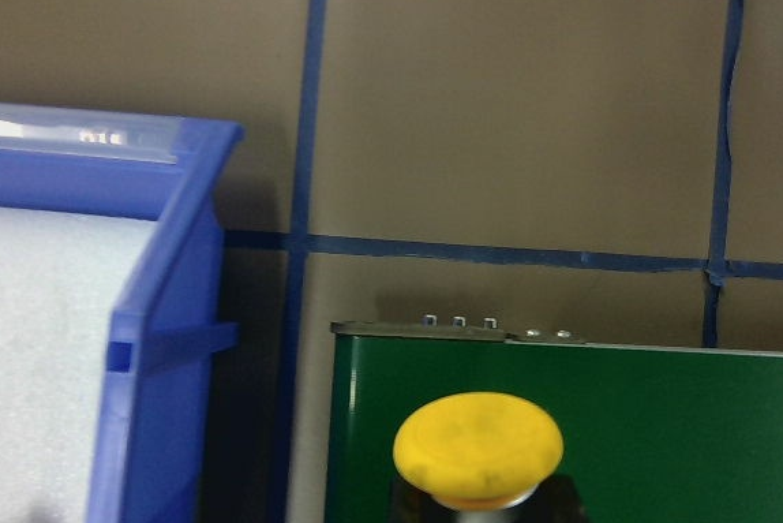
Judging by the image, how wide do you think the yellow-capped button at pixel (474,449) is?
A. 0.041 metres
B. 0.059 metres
A.

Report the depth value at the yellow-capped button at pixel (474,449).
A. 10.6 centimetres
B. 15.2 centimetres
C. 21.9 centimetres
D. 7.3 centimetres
B.

